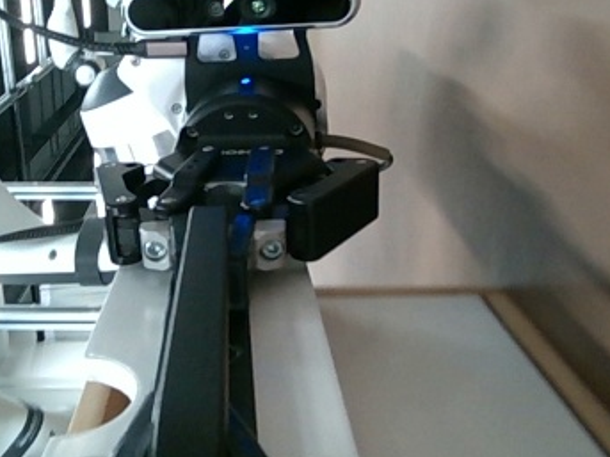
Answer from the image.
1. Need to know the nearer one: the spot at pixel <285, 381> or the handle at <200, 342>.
the handle at <200, 342>
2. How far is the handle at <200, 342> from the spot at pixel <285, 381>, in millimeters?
39 mm
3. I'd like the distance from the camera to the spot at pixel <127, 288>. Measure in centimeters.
24.4 cm
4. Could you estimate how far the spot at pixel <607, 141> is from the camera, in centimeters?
28.2 cm
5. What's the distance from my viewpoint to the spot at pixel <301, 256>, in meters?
0.251 m
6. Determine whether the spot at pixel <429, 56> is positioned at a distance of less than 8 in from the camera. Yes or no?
no
